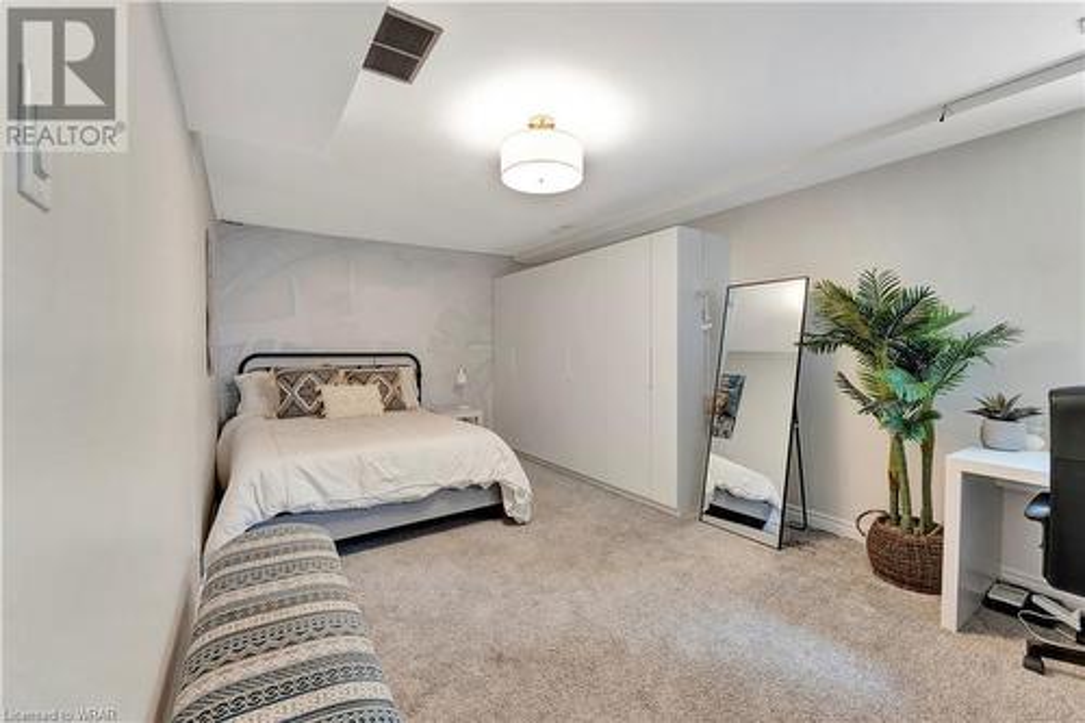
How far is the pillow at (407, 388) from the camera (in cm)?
440.8
